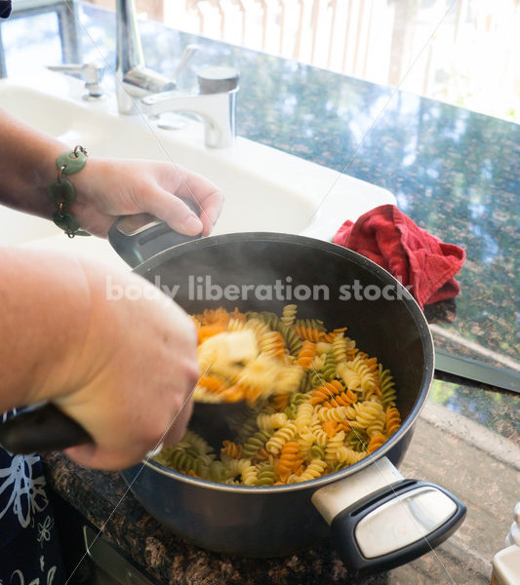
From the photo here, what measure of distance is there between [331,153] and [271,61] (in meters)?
0.48

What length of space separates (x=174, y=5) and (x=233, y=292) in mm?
1028

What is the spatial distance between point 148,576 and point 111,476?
0.14 metres

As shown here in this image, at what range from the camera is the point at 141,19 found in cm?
172

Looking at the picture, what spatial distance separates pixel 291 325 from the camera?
83 cm

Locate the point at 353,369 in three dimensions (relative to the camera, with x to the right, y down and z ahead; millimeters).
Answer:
(123, 101, 789)

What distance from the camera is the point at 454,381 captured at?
0.84 meters

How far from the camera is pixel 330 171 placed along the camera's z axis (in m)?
1.23

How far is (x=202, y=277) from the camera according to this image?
2.35 feet

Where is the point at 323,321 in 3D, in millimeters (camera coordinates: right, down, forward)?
(89, 40, 842)

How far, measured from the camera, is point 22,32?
116 centimetres

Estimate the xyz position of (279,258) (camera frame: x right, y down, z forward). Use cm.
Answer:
(2, -4, 74)

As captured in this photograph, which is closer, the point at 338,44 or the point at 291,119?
the point at 338,44

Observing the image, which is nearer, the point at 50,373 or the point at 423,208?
the point at 50,373

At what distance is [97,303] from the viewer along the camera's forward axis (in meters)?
0.36

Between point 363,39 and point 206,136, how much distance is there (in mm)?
334

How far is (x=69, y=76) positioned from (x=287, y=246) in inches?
29.7

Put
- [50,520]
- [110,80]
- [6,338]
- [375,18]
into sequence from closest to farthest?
[6,338] → [50,520] → [375,18] → [110,80]

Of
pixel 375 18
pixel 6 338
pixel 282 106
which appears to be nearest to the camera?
pixel 6 338

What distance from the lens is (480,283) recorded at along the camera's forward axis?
1011 millimetres

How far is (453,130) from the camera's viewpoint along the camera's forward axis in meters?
1.43

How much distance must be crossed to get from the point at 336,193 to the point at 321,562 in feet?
2.31
